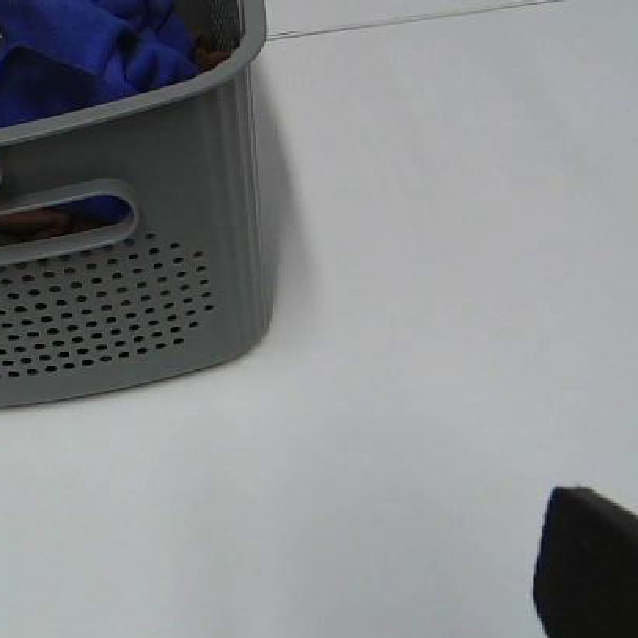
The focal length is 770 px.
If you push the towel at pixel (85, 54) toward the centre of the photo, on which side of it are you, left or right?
Left.

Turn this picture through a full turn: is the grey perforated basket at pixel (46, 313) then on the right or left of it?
Left.

